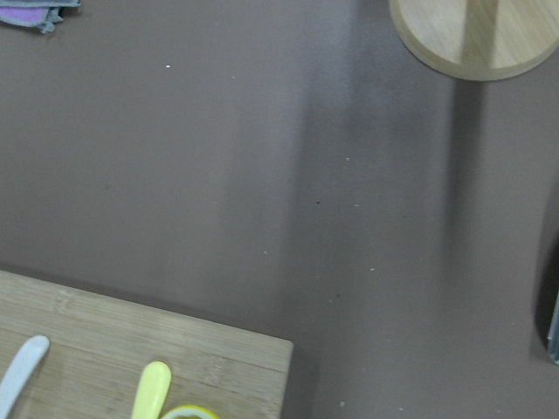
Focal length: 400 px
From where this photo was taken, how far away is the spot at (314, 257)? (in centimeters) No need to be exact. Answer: 33 centimeters.
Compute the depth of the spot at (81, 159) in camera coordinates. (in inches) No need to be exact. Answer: 14 inches.
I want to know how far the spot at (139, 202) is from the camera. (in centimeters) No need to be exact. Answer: 35 centimeters.
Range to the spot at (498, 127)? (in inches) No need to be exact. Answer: 13 inches.
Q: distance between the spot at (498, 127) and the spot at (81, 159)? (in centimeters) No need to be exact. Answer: 36 centimeters.
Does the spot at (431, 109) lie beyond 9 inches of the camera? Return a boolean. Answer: True
